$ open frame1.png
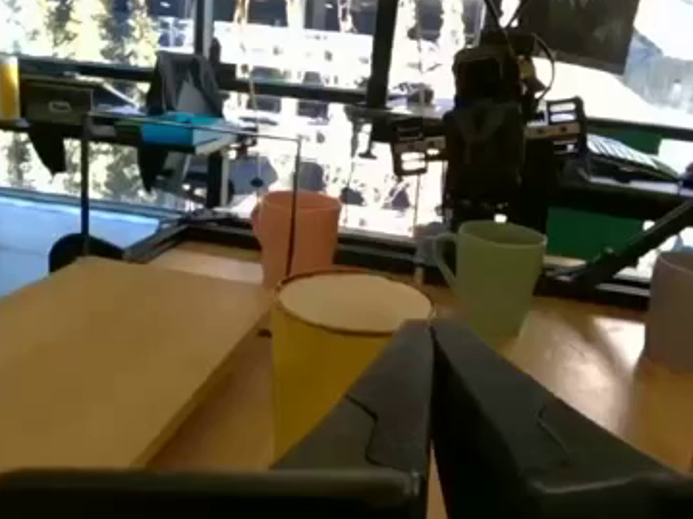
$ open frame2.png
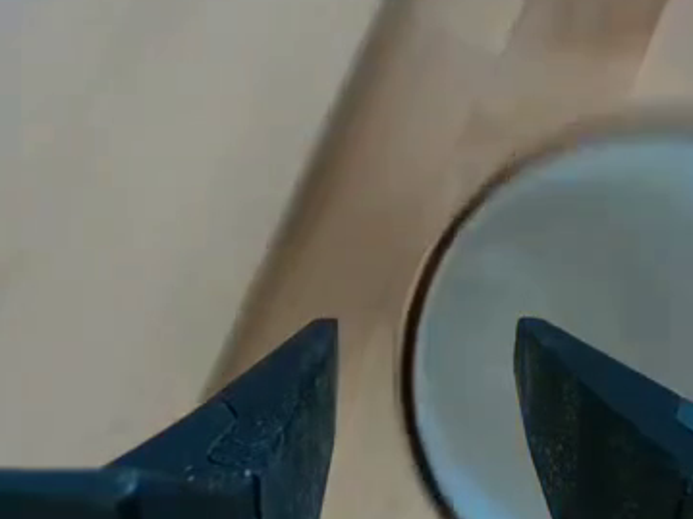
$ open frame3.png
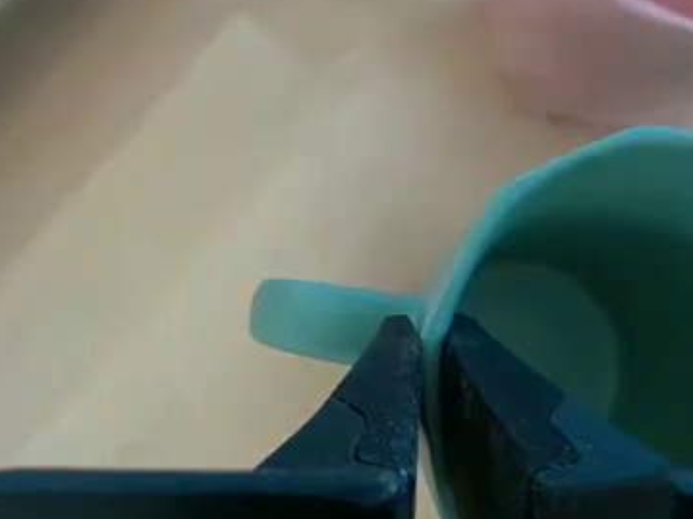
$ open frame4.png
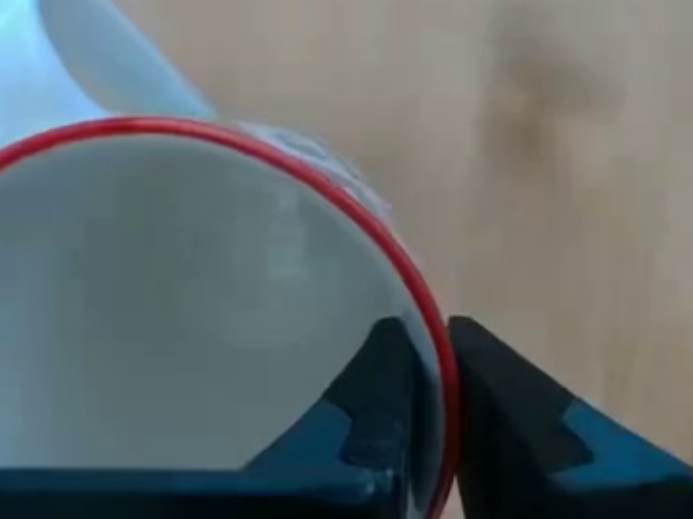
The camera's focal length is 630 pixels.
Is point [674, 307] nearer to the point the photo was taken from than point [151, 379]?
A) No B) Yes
A
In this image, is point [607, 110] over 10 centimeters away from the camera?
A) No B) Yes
B
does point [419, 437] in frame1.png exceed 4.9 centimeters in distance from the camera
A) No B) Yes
B
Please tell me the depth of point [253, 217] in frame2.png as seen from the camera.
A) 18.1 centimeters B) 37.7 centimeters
A
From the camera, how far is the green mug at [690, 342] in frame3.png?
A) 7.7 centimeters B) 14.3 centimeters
B
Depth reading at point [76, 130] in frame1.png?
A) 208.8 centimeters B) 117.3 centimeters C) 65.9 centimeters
A
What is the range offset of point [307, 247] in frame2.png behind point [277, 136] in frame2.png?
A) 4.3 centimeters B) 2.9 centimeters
A
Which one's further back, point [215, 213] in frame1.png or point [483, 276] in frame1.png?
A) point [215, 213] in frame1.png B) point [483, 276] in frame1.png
A
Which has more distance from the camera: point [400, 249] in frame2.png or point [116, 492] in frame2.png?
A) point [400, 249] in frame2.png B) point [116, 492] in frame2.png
A
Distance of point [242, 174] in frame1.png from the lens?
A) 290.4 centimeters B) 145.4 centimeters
A
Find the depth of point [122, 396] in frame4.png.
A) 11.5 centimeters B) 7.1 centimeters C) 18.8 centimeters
A
